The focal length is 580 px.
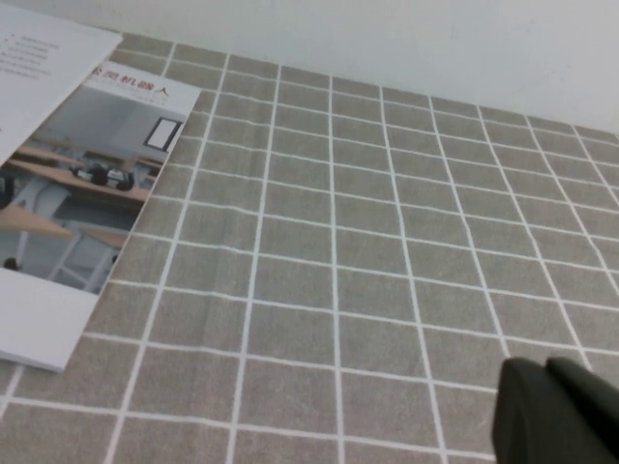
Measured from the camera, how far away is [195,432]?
10.10 inches

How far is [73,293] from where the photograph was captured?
294 mm

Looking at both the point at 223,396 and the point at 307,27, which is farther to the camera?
the point at 307,27

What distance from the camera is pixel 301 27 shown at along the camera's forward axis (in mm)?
539

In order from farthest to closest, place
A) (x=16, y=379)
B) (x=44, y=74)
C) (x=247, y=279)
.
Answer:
(x=44, y=74)
(x=247, y=279)
(x=16, y=379)

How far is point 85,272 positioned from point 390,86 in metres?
0.372

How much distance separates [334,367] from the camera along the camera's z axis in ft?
0.980

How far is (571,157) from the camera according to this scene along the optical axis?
53.9cm

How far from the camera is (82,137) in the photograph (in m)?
0.386

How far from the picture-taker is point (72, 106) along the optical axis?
410mm

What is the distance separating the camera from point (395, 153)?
478 millimetres

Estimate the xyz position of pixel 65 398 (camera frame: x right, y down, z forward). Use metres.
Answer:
(-0.105, 0.067, 0.255)

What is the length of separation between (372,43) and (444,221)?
8.57 inches

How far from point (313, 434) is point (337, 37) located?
393 millimetres

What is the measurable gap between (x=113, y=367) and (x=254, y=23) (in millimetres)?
373

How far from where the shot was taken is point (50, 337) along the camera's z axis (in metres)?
0.273

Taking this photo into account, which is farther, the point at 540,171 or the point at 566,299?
the point at 540,171

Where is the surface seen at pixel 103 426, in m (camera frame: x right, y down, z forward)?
(-0.086, 0.077, 0.250)

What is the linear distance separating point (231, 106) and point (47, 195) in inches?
7.31

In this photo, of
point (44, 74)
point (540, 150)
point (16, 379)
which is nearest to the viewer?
point (16, 379)

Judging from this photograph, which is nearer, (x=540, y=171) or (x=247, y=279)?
(x=247, y=279)

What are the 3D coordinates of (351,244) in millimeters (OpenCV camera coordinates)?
(28, 0, 377)

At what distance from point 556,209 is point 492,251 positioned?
0.097 metres
